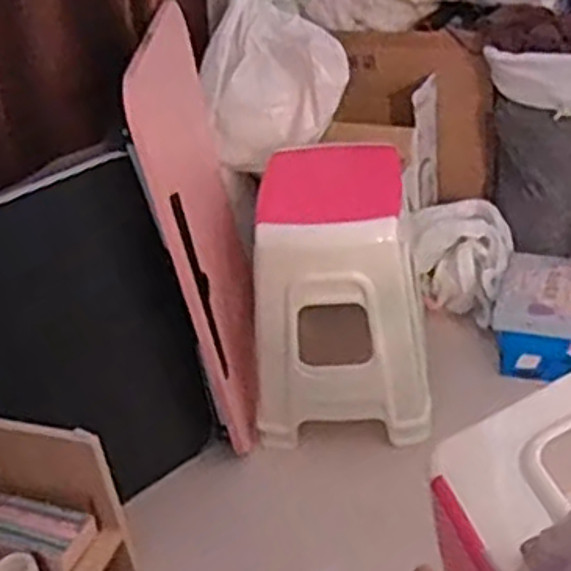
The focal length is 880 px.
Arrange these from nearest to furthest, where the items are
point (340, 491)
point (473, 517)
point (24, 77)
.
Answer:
1. point (473, 517)
2. point (24, 77)
3. point (340, 491)

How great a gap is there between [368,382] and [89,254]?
42.2 centimetres

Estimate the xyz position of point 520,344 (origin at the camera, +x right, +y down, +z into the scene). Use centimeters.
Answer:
(35.8, 9.1, 131.3)

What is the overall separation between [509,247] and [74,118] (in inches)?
28.16

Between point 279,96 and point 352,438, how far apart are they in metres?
0.577

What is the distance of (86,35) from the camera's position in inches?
46.66

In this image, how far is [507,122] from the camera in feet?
4.541

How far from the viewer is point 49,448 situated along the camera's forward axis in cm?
102.0

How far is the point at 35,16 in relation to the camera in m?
1.105

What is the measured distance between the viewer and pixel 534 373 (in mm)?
1353

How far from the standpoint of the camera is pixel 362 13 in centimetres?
156.5

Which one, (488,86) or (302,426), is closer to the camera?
(302,426)

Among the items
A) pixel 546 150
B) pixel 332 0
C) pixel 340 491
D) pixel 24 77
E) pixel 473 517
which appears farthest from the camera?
pixel 332 0

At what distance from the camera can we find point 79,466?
1.031 m

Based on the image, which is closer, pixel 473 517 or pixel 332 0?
pixel 473 517

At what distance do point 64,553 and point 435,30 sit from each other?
970mm

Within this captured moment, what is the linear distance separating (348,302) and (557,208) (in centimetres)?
44.3

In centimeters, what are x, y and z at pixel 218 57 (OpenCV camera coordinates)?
(-10.8, -37.2, 144.9)

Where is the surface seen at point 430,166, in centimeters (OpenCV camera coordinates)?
(25.4, -20.7, 152.2)

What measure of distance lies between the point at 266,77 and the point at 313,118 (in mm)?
100

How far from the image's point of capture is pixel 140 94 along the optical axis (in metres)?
1.020

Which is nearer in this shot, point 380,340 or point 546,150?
point 380,340

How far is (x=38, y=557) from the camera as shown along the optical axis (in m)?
1.011
